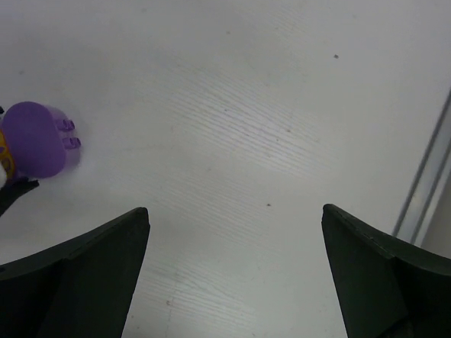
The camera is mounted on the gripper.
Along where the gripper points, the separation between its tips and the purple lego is 0.093 m.
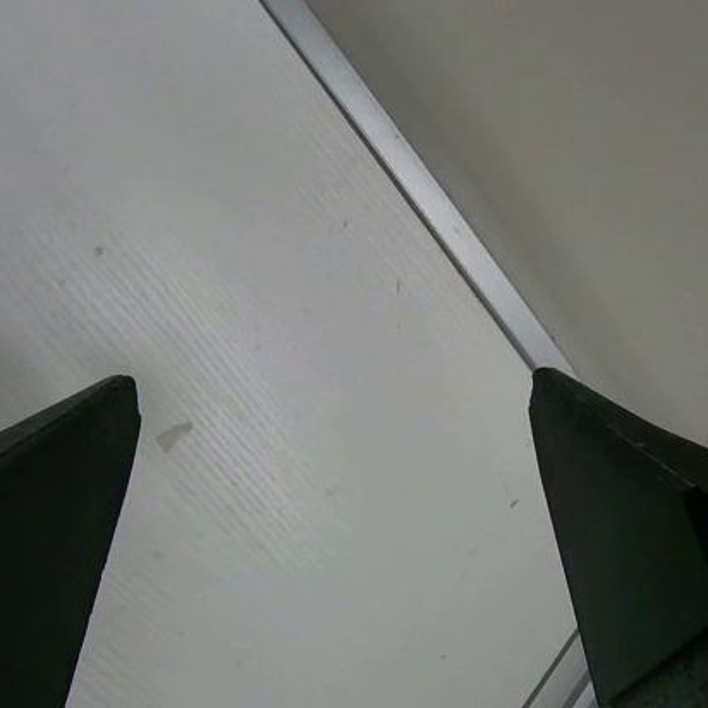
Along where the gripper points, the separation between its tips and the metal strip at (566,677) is 0.008 m.
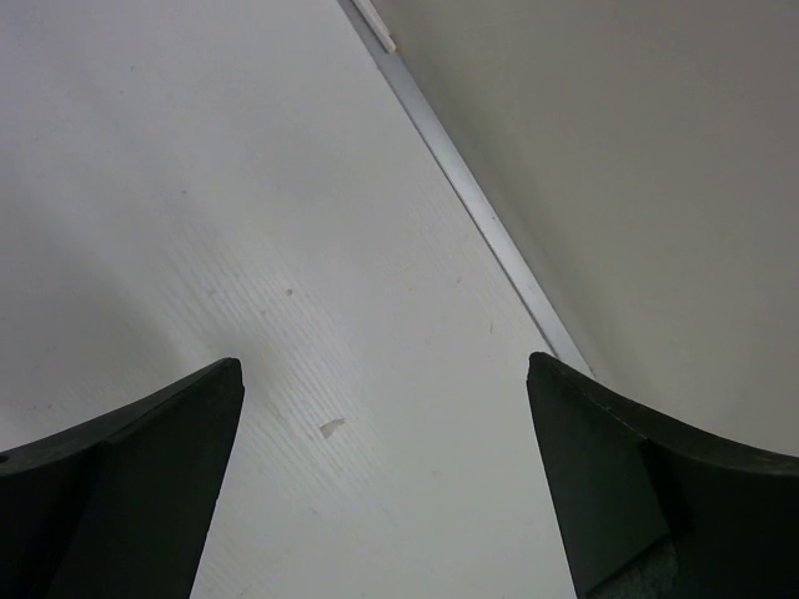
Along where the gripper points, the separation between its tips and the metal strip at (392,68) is 0.292 m.
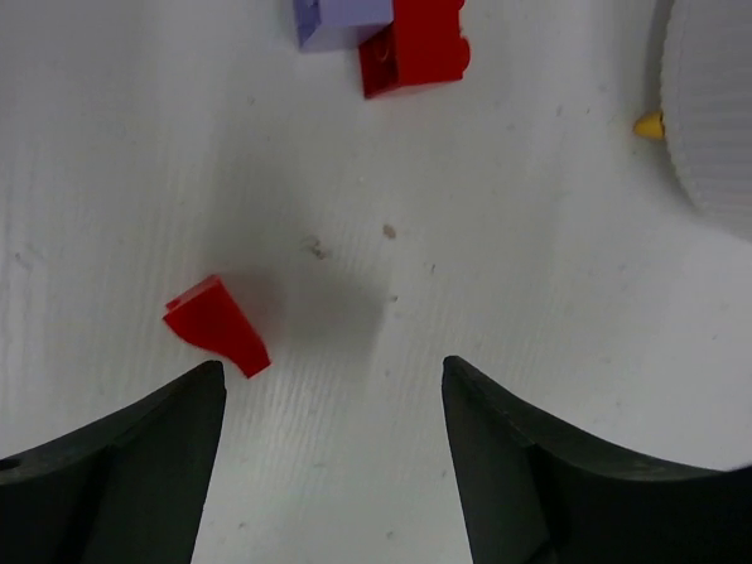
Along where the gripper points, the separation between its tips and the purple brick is 0.052 m.
